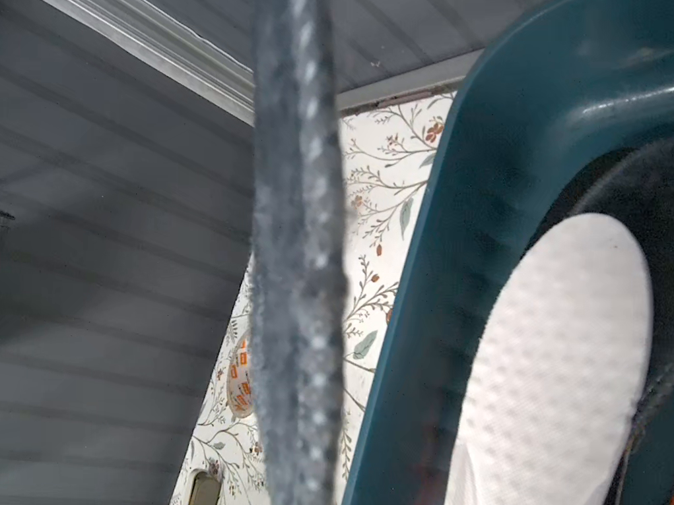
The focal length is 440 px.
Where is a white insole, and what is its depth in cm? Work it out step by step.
Position in the image: (563, 349)
Endpoints: (455, 444), (607, 486)
Size in pixels = sqrt((607 - 455)^2 + (486 - 444)^2) = 158 px
Actual size ≈ 6.4 cm
Depth = focal length * actual size / size in pixels = 440 * 6.4 / 158 = 17.8 cm
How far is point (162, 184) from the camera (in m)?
0.584
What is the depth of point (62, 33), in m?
0.503
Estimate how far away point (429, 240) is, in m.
0.244
